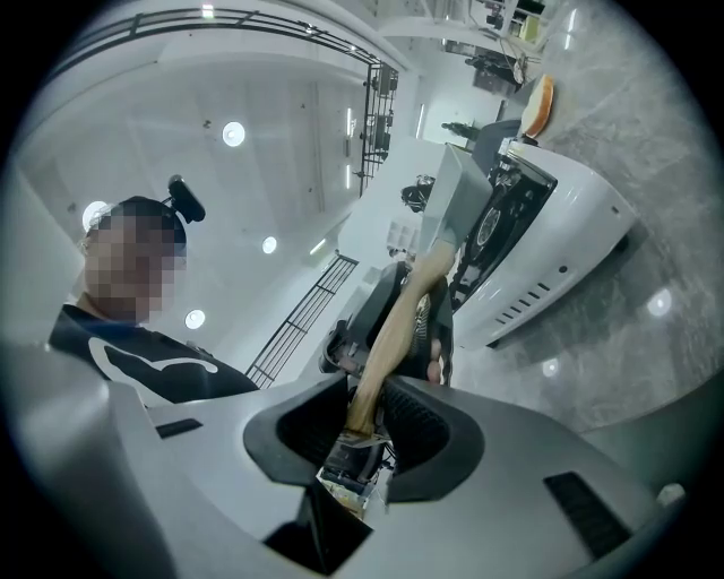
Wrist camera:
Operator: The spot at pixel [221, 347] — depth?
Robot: 12.2ft.
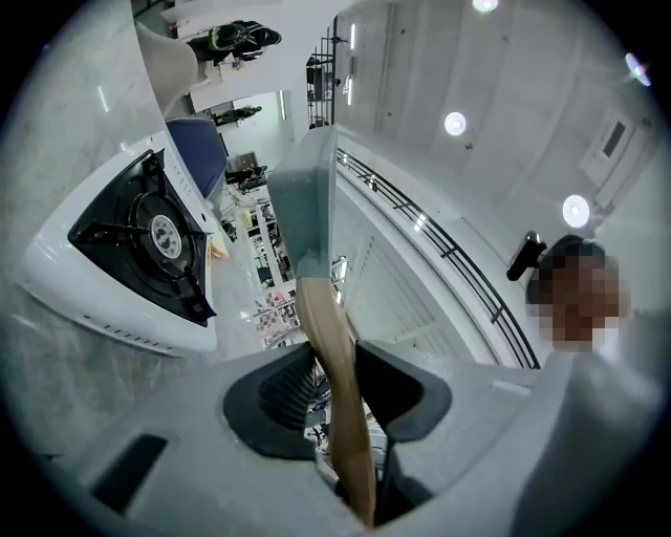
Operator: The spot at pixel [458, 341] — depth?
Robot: 4.9ft.
